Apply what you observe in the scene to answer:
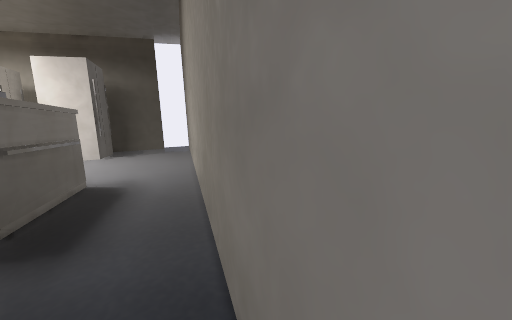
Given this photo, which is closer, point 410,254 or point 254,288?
point 410,254

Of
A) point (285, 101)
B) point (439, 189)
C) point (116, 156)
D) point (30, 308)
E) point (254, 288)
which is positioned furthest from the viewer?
point (116, 156)

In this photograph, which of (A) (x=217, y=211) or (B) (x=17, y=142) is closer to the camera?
(A) (x=217, y=211)

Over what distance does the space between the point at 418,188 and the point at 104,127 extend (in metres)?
7.46

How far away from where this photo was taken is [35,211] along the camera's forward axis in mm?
1969

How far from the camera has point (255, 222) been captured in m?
0.49

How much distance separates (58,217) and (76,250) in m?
0.80

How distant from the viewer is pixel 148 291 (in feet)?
3.36

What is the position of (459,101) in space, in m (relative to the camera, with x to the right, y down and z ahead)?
(0.096, -0.028, 0.113)

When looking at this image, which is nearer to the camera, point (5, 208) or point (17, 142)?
point (5, 208)

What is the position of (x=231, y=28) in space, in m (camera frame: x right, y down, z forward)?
(-0.057, -0.305, 0.554)

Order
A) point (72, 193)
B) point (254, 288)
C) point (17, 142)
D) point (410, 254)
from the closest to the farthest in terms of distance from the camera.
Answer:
point (410, 254)
point (254, 288)
point (17, 142)
point (72, 193)

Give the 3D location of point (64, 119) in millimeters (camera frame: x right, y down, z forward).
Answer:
(-2070, -438, 2584)

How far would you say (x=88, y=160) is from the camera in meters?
5.69

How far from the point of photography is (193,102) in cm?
259.8

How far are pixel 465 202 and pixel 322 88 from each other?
0.14 meters

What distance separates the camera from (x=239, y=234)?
2.203ft

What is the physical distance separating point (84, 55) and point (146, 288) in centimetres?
835.0

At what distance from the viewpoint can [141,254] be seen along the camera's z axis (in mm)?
1328

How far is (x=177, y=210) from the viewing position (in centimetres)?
200.6

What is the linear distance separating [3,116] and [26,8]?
5.79 m

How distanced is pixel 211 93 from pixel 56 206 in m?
2.22

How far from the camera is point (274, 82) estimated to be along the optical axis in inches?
13.00
